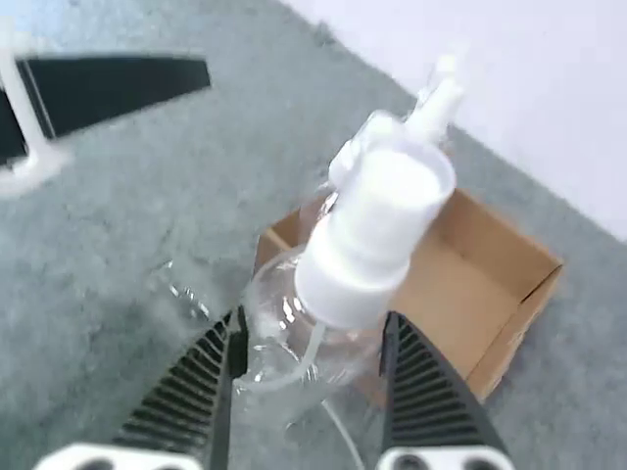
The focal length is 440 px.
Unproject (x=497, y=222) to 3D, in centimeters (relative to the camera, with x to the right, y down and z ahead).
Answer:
(13.2, -1.0, 33.6)

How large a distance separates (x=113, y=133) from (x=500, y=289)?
34.2cm

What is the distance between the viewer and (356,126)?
452mm

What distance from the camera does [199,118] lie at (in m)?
0.403

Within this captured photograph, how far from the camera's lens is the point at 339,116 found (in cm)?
45.6

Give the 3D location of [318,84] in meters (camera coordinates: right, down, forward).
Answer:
(-0.005, -0.165, 0.483)

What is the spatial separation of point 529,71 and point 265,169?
0.885 ft

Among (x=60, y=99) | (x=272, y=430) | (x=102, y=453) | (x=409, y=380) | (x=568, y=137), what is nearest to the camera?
(x=102, y=453)

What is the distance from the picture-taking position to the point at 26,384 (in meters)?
0.240

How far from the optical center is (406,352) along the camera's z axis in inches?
4.32

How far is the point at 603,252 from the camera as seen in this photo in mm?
421

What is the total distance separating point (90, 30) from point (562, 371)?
20.91 inches

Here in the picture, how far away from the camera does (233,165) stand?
37.6cm

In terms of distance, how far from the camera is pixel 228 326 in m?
0.114

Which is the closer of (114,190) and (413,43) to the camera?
(114,190)

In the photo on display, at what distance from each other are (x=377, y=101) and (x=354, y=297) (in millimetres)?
418

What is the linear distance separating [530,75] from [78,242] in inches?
16.36

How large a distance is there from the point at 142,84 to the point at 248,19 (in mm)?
437

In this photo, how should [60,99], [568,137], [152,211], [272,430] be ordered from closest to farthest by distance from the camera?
[60,99]
[272,430]
[152,211]
[568,137]

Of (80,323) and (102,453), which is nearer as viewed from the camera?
(102,453)

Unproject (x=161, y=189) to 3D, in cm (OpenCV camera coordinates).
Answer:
(-12.5, -3.6, 34.2)

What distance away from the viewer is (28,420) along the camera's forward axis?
0.753 feet
